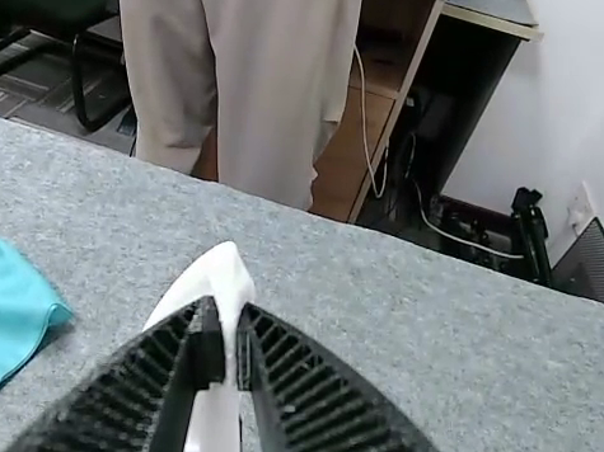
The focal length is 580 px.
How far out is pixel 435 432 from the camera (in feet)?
1.41

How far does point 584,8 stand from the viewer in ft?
4.00

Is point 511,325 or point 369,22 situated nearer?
point 511,325

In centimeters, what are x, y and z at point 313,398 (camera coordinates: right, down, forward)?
(0.2, 2.9, 9.9)

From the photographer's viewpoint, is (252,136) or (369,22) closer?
(252,136)

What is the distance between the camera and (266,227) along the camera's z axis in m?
0.55

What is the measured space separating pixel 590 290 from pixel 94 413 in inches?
48.08

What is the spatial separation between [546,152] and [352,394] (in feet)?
4.61

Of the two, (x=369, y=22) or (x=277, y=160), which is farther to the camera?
(x=369, y=22)

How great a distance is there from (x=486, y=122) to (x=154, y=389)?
1409 mm

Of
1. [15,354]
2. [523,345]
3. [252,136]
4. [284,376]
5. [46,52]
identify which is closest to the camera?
[284,376]

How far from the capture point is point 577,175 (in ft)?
4.38

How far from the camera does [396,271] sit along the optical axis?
21.54 inches

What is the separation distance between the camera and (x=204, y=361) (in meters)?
0.12

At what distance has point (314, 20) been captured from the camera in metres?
0.74

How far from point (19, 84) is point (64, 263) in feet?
5.29

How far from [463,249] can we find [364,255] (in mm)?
973

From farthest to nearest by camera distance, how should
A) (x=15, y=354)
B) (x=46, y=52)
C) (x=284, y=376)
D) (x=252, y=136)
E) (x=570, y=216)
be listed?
1. (x=46, y=52)
2. (x=570, y=216)
3. (x=252, y=136)
4. (x=15, y=354)
5. (x=284, y=376)

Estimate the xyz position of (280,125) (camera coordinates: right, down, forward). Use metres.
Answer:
(-0.031, -0.146, 0.828)

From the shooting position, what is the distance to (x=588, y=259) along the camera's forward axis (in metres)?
1.20

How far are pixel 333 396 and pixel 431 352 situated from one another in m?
0.41

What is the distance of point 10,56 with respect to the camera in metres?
1.94

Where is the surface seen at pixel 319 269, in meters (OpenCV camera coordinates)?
(0.016, 0.040, 0.526)
